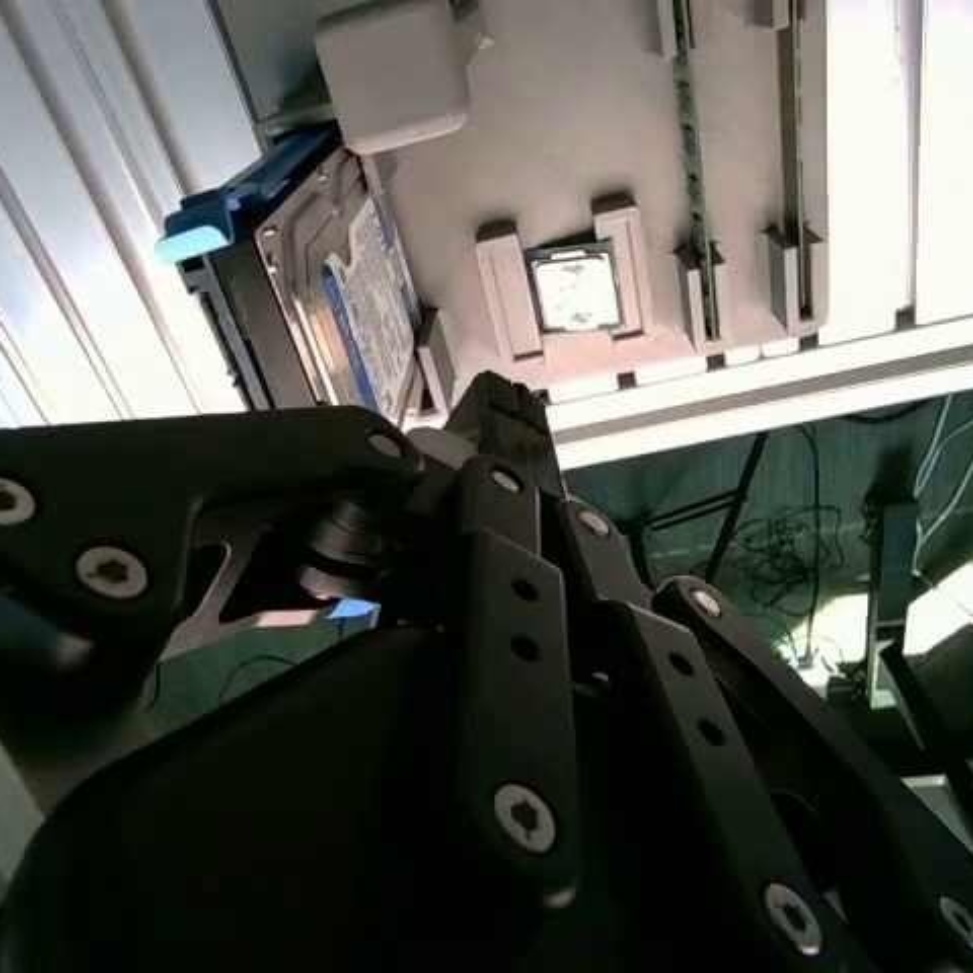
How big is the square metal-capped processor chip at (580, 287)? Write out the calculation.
Real size ≈ 3.4 cm
Endpoints: (535, 295), (617, 282)
Size in pixels = √((617 - 535)² + (295 - 282)²) = 83 px
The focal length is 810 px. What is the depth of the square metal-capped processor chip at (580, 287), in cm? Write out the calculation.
Distance from the camera = focal length × real size / size in pixels = 810 × 3.4 / 83 = 33.2 cm
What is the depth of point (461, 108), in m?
0.180
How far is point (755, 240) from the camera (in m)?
0.322
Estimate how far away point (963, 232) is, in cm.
32.3
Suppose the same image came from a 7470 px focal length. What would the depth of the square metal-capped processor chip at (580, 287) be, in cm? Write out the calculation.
Distance from the camera = focal length × real size / size in pixels = 7470 × 3.4 / 83 = 306.0 cm
